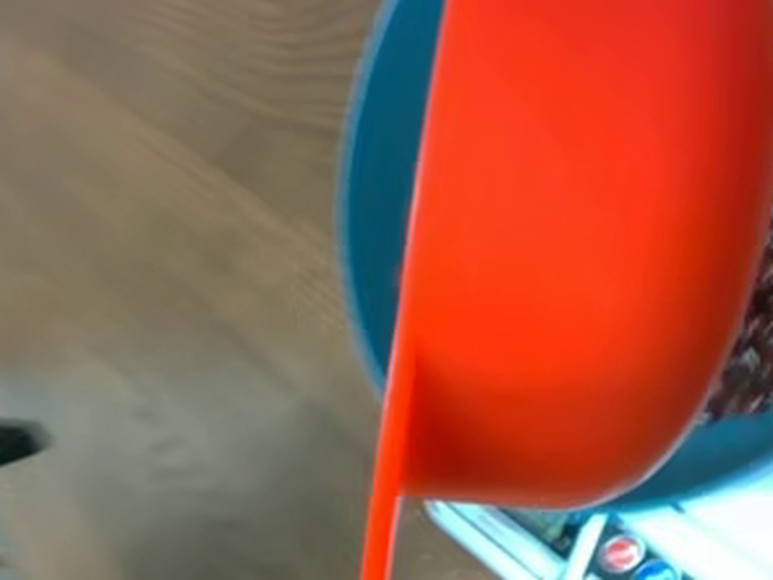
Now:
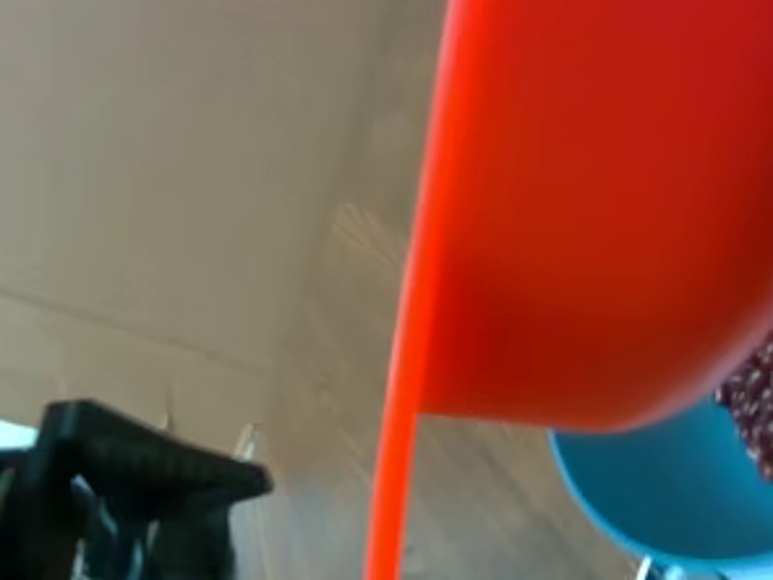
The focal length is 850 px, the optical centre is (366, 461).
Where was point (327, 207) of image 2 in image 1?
out of view
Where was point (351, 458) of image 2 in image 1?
[72, 346]
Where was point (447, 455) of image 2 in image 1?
[193, 341]
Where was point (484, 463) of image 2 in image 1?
[238, 349]
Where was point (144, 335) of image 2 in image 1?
out of view
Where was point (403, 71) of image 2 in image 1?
out of view
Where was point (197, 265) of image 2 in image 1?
out of view
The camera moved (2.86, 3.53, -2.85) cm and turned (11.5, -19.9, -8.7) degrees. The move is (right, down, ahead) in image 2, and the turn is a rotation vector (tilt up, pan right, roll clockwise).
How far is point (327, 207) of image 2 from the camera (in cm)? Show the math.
In image 1: out of view, so can't triangulate
Depth by eye ≈ 96.1 cm
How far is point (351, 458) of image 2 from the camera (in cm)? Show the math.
In image 1: (72, 346)
Lens distortion: small
Corrected for the turn = (72, 346) rotated by (-11.5, 19.9, 8.7) degrees = (386, 501)
Shift in y = 501 − 458 = 43 px
Pixels from centre = 501 − 461 = 40 px
Depth = (focal length × move down − pixels from centre × move ahead) ÷ shift = (850 × 3.53 − 40 × (-2.85)) ÷ 43 = (3000.5 − (-114)) ÷ 43 = 3114.5 ÷ 43 = 72.4 cm
